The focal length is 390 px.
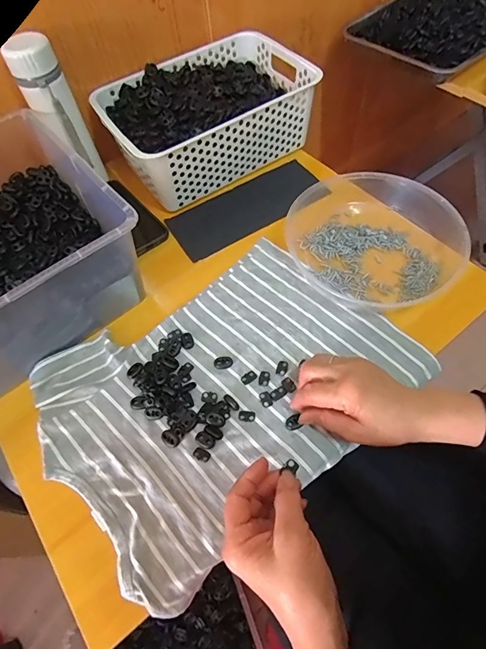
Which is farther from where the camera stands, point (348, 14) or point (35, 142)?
point (348, 14)

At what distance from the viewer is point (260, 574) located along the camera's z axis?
28.9 cm

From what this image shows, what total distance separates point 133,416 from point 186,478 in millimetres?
96

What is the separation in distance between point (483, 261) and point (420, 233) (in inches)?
29.50

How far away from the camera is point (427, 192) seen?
1.760 ft

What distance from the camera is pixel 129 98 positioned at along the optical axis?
1.983 feet

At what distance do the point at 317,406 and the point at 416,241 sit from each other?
30.9 cm

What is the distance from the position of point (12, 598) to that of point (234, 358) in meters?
0.791

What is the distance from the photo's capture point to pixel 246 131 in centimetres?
56.1

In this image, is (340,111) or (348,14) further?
(340,111)

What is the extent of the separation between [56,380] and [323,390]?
1.052 feet

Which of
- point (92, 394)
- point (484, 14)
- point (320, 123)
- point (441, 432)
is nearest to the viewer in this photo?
point (441, 432)

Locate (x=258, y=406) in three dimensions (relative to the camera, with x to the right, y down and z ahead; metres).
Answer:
(0.018, 0.093, 0.438)

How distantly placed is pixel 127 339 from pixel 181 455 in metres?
0.168

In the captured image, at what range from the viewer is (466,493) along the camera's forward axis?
413 millimetres

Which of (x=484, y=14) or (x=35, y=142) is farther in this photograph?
(x=484, y=14)

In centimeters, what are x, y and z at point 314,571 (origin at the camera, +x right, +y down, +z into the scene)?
(5.2, 18.1, 28.4)

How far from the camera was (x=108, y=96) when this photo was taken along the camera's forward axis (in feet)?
1.999

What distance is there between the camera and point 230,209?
2.693ft

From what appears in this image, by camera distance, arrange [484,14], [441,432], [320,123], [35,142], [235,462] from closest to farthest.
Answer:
[441,432] < [235,462] < [35,142] < [484,14] < [320,123]

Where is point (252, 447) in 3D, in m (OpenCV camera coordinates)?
(0.011, 0.132, 0.415)

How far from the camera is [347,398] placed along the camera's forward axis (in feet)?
1.155

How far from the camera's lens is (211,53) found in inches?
25.85
